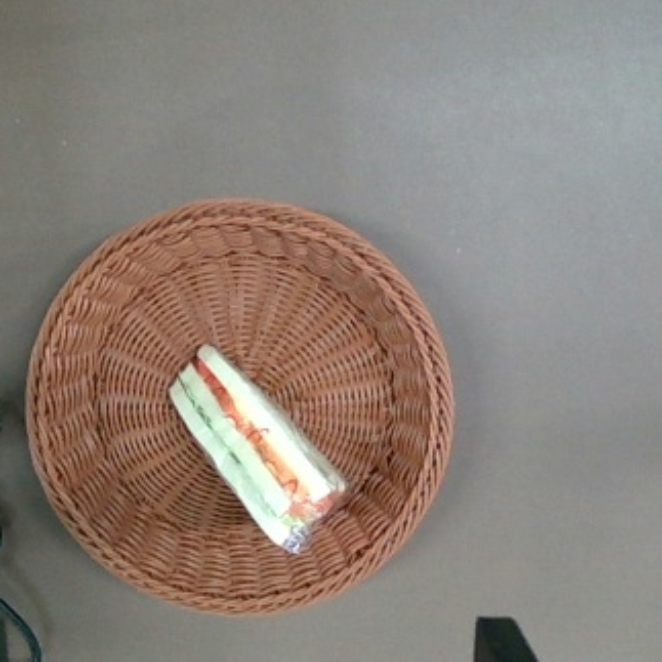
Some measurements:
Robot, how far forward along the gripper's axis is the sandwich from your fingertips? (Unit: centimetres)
34.0
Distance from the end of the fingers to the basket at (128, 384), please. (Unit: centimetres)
43.5
